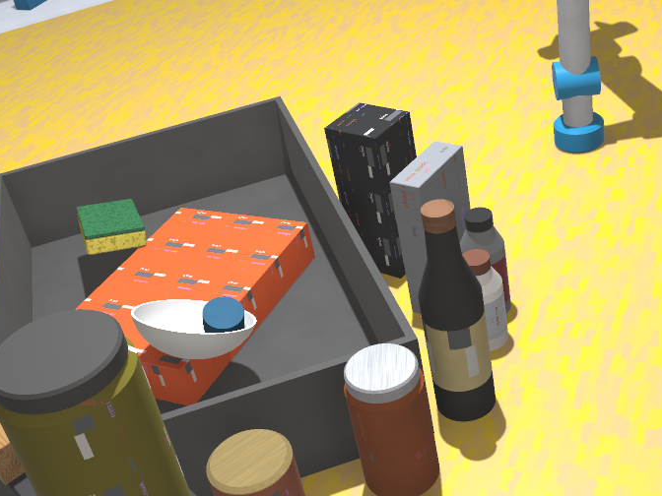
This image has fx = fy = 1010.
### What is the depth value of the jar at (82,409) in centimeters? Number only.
57.0

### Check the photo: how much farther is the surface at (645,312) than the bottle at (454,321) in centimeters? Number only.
15.3

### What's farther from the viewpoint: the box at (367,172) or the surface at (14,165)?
surface at (14,165)

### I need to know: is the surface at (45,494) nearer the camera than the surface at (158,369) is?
yes

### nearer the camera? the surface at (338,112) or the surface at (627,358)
surface at (627,358)

